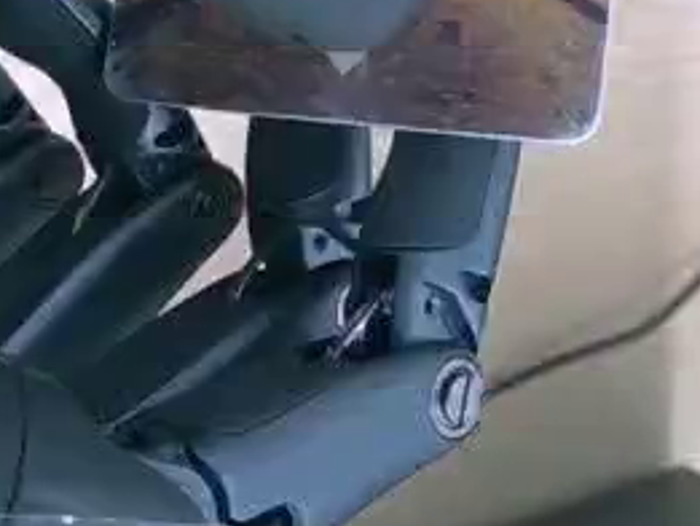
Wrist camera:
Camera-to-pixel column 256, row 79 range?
around 122 mm
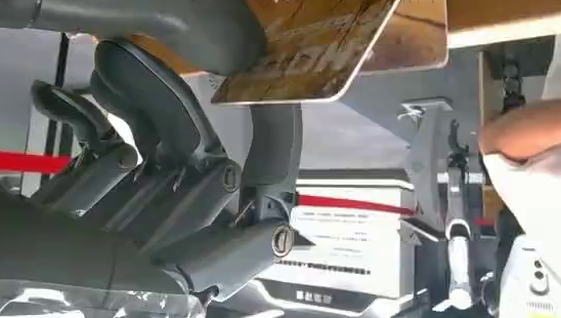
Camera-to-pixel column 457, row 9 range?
around 156 mm
